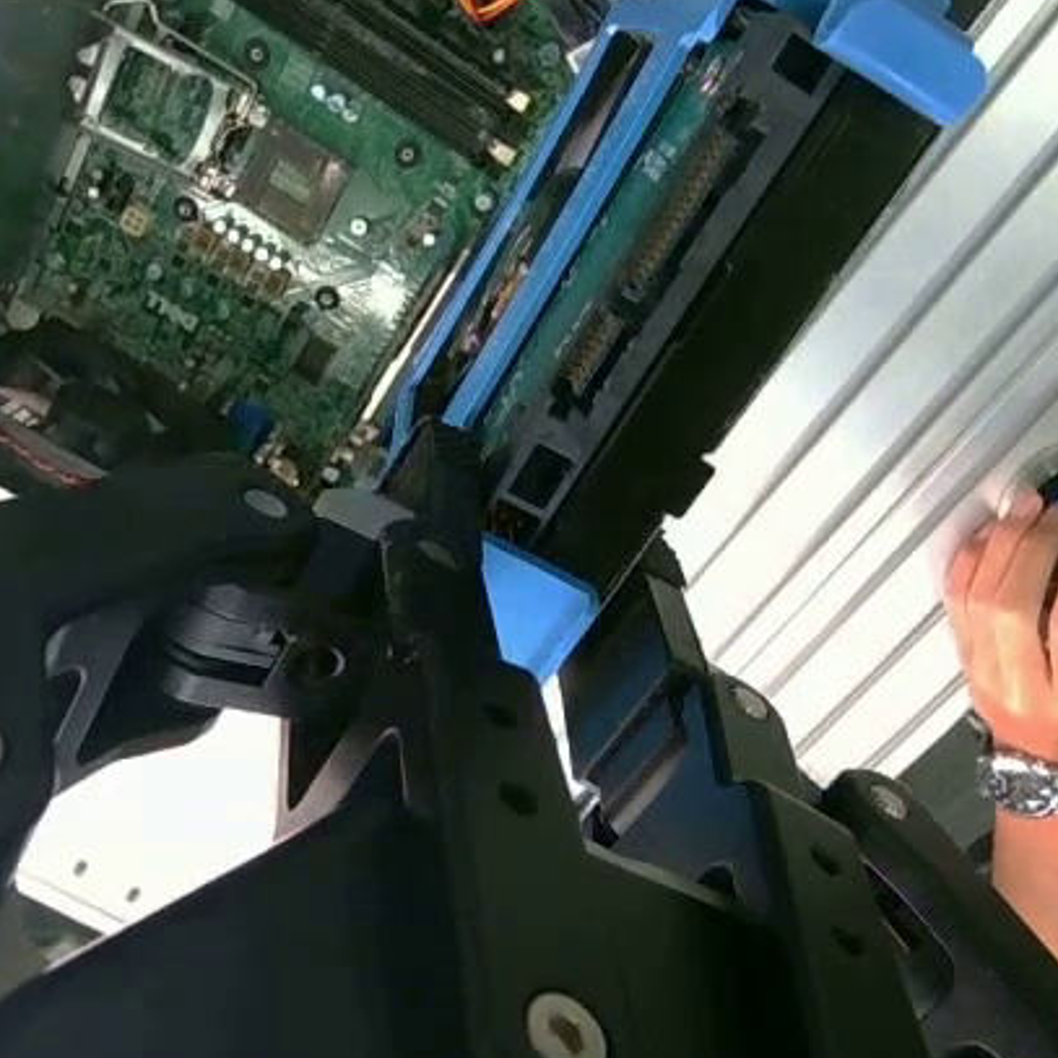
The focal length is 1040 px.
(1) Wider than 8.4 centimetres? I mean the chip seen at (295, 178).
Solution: Nope.
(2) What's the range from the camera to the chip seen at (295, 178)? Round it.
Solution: 0.46 metres.
